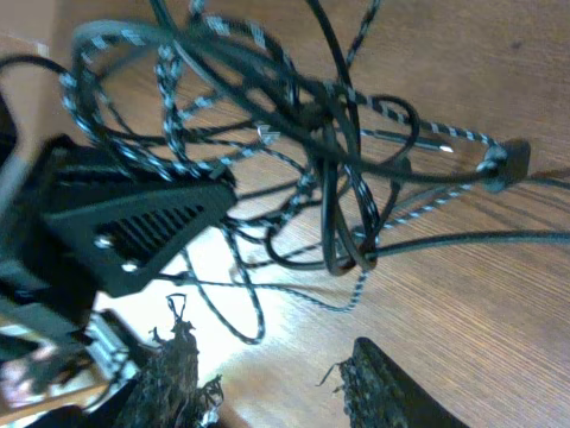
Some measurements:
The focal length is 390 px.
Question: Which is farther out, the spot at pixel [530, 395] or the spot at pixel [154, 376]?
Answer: That's the spot at pixel [530, 395].

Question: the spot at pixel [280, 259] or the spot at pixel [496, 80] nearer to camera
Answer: The spot at pixel [496, 80], by the look of it.

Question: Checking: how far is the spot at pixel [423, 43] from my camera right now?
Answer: The depth is 11.4 in.

